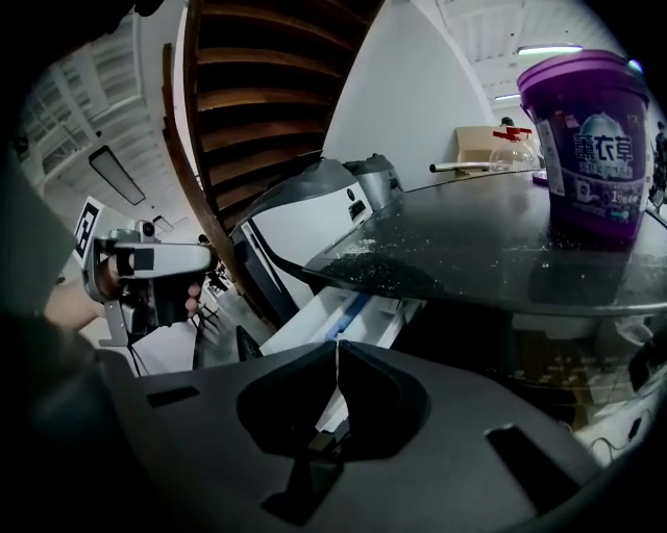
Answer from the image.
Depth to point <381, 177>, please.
38.8 inches
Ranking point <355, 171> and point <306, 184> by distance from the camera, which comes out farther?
Point <355, 171>
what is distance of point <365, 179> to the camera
38.1 inches
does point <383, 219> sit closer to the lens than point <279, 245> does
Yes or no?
Yes
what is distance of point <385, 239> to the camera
9.4 inches
